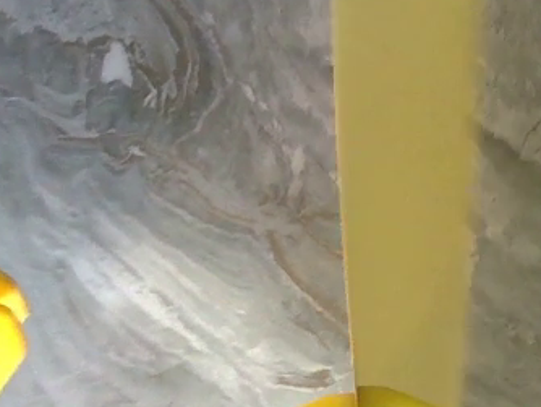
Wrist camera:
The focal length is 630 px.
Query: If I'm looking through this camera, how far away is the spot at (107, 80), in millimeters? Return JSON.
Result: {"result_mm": 273}
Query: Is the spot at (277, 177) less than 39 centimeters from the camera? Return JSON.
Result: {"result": true}
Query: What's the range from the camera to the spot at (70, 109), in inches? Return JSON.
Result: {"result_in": 11.6}
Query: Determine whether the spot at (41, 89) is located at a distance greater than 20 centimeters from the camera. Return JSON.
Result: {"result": true}
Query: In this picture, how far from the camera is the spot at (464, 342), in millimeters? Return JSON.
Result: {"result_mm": 170}
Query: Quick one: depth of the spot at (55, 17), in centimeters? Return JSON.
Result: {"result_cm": 29.7}
